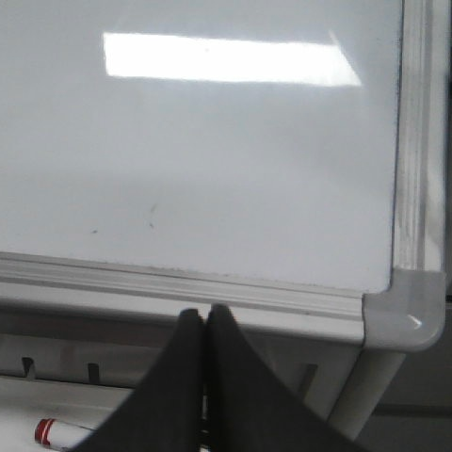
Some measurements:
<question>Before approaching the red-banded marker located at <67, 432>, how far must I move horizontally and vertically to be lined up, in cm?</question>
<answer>Move 8.5 centimetres to the left and 15.4 centimetres down.</answer>
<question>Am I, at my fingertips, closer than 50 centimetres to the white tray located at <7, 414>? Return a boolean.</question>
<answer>true</answer>
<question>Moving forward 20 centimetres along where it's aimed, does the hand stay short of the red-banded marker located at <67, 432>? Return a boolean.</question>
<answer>false</answer>
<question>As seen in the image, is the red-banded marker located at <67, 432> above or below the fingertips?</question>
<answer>In the image, the red-banded marker located at <67, 432> is below the fingertips.</answer>
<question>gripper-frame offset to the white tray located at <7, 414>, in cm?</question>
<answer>In the end effector's frame, the offset from the fingertips to the white tray located at <7, 414> is 12.5 centimetres to the left, 15.0 centimetres down and 13.4 centimetres forward.</answer>
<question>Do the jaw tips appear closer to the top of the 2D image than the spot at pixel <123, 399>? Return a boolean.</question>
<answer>True.</answer>
